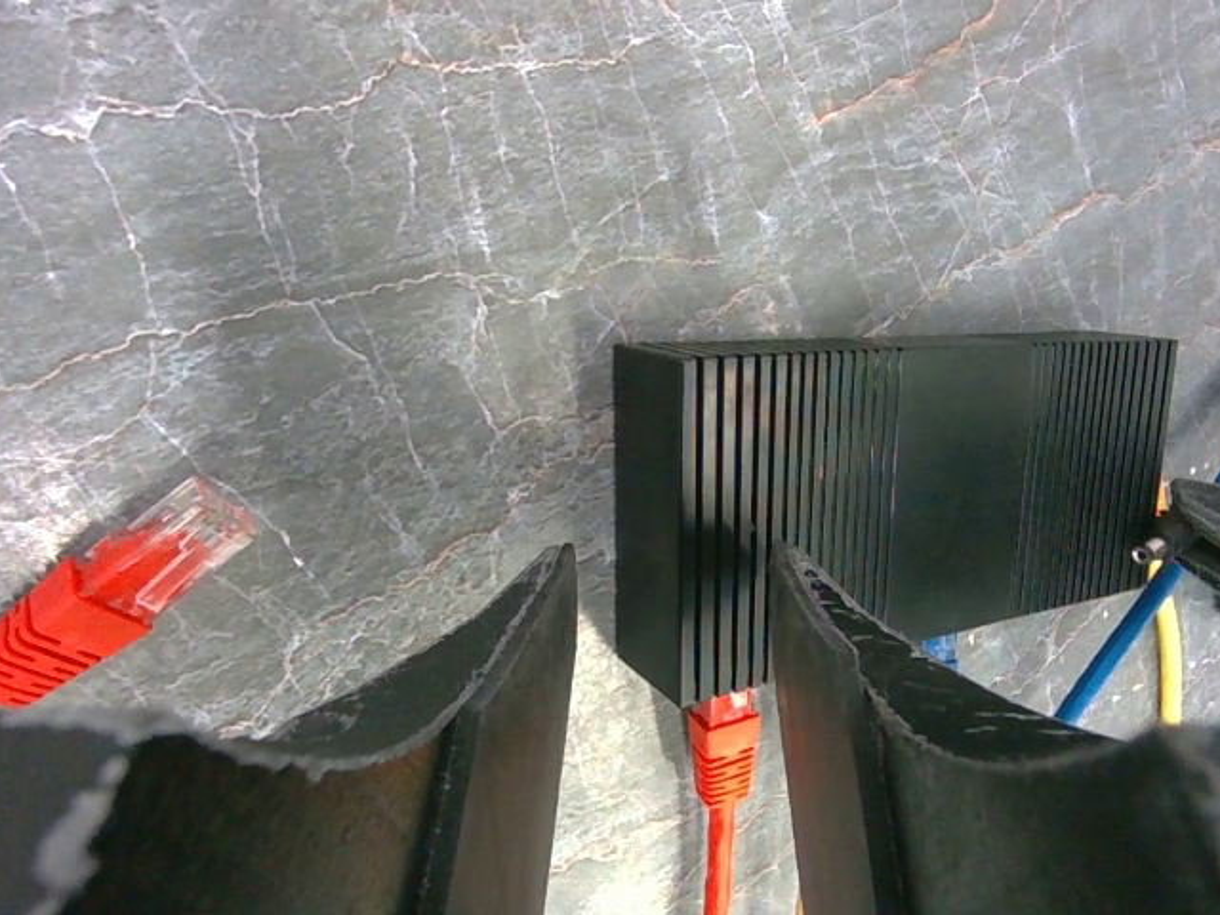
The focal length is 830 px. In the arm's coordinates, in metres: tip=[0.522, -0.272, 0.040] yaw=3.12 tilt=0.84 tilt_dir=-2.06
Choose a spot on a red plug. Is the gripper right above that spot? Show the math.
Red plug: at (90, 609)
Spot straight below the gripper: (669, 560)
Offset right in the image ≈ -0.088 m
Offset up in the image ≈ 0.003 m
Image right, in the arm's axes = (cos(yaw), sin(yaw)) = (cos(3.12), sin(3.12)) = (-1.000, 0.022)
Image up, in the arm's axes = (-sin(yaw), cos(yaw)) = (-0.022, -1.000)
Move = offset right × image right + offset up × image up = -0.088 × (-1.000, 0.022) + 0.003 × (-0.022, -1.000) = (0.088, -0.005) m
New position = tip + move = (0.522, -0.272) + (0.088, -0.005) = (0.610, -0.277) m
Distance to move = √(0.088² + (-0.005)²) = 0.088 m
Lined up (within 0.02 m)? 0.088 ≥ 0.02, so no
